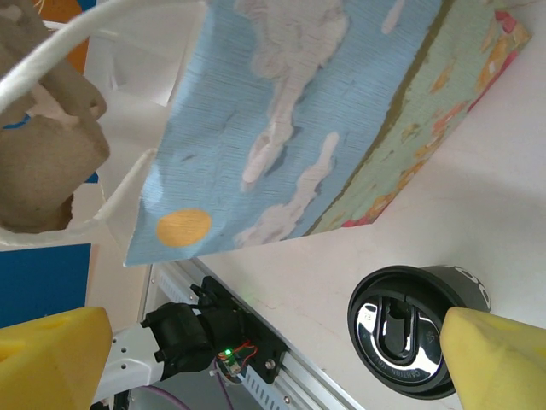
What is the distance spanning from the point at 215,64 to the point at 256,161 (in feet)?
0.187

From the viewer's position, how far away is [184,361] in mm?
419

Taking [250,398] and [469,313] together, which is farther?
[250,398]

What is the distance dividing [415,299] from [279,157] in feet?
0.417

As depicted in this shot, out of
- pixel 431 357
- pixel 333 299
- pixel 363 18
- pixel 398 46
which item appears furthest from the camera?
pixel 333 299

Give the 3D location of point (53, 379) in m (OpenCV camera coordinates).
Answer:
(-0.047, 0.038, 0.072)

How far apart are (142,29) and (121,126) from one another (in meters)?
0.065

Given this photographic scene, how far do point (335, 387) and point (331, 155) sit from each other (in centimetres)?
32.9

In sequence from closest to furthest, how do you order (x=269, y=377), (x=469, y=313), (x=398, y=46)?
(x=469, y=313) < (x=398, y=46) < (x=269, y=377)

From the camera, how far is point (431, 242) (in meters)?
0.324

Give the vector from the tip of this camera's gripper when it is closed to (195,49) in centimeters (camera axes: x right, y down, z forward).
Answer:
(-2.8, -8.9, 2.5)

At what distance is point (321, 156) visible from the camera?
0.650ft

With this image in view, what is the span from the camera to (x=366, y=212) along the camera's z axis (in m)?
0.320

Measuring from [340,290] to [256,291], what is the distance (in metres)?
0.152

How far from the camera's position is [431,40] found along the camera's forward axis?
184 millimetres

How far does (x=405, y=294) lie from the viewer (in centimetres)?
21.7

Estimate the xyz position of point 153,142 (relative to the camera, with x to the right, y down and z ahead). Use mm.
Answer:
(-87, -46, 246)

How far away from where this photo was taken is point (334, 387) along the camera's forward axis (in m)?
0.408

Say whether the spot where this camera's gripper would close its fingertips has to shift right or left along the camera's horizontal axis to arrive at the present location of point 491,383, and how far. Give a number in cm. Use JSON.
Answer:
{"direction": "right", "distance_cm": 4.8}

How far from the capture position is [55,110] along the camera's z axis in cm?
12.1

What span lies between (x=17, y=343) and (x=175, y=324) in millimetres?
388

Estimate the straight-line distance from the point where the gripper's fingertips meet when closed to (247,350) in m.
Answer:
0.447

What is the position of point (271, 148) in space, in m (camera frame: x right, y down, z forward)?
(0.000, -0.029, 0.171)

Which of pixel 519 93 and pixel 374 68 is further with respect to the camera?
pixel 519 93

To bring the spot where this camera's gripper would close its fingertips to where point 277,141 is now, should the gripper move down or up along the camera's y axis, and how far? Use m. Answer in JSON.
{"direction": "up", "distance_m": 0.066}

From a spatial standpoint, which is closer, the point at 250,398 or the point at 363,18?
the point at 363,18

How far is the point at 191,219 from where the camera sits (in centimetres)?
17.5
